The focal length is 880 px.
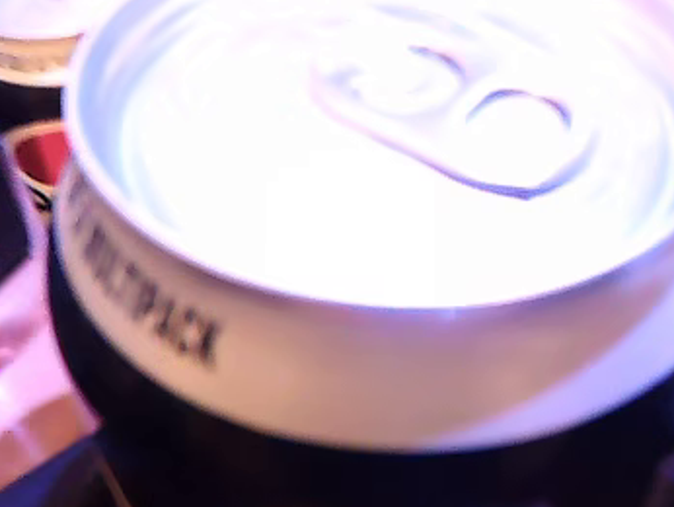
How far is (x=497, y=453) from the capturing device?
56mm

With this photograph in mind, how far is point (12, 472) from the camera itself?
1.076 feet

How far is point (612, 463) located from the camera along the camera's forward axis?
0.205ft

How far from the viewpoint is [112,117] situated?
2.66 inches

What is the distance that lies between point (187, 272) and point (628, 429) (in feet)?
0.10

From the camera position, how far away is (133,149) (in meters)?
0.07

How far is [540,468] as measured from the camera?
2.29 inches

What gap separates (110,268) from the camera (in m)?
0.06

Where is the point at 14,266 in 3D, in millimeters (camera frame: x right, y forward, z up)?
(-146, 403, -6)

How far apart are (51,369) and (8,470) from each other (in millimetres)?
47

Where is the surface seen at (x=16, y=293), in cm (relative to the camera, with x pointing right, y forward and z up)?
(-14.2, 39.6, -1.8)

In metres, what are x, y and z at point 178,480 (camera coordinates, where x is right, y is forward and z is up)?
(-0.012, 0.065, -0.017)

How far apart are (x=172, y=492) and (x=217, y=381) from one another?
1.5 cm

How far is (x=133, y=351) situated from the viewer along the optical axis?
6.1 centimetres

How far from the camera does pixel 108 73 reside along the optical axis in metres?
0.07

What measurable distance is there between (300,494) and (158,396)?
0.039 feet
